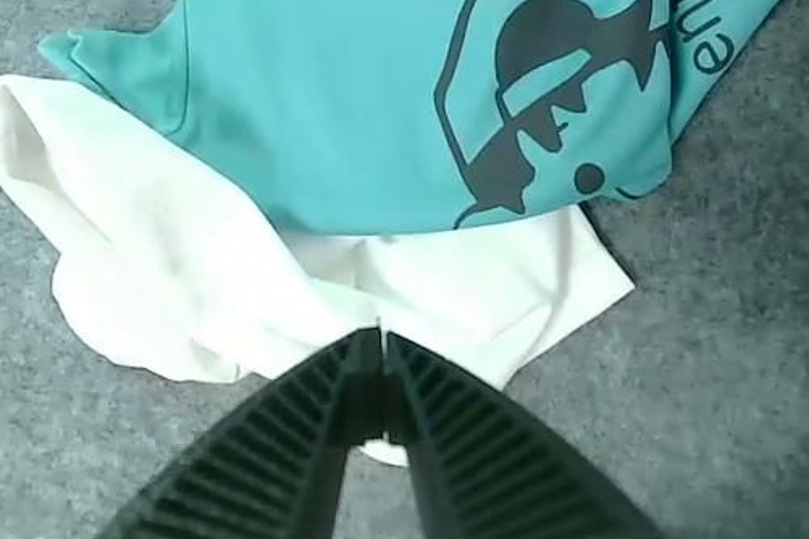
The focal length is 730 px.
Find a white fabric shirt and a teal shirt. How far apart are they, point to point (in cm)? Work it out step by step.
White fabric shirt: at (176, 281), depth ≈ 21.8 cm
Teal shirt: at (435, 34), depth ≈ 22.9 cm
Offset across the image ≈ 10.9 cm
Depth offset = 22.9 − 21.8 = 1.1 cm
Total distance = √(offset across the image² + depth offset²) = √(10.9² + 1.1²) = 11.0 cm
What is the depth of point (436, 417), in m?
0.107
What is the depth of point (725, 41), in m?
0.231
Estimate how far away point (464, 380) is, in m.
0.116
